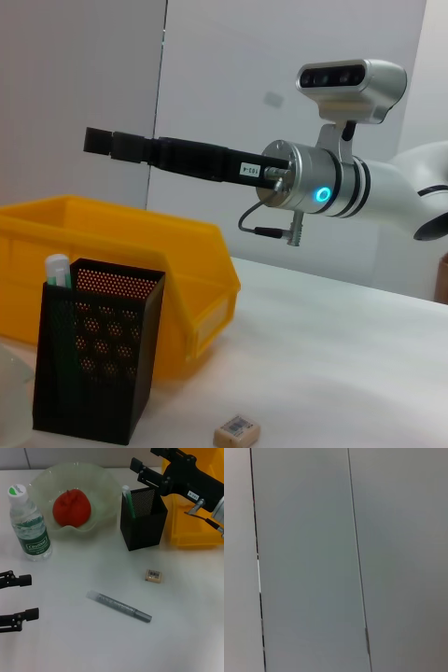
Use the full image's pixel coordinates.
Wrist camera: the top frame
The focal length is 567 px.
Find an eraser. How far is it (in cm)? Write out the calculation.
Position in the image: (235, 431)
Edge pixels: (213, 431), (259, 431)
Size in pixels = 259 - 213 = 46 px
True size ~ 3.6 cm
Depth = focal length * true size / size in pixels = 567 * 3.6 / 46 = 44.4 cm
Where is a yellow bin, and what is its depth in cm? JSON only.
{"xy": [121, 248], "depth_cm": 47.3}
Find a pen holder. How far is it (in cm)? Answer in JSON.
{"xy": [98, 350], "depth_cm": 39.4}
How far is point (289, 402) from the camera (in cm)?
50.0
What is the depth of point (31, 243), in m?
0.50
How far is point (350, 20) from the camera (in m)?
0.87
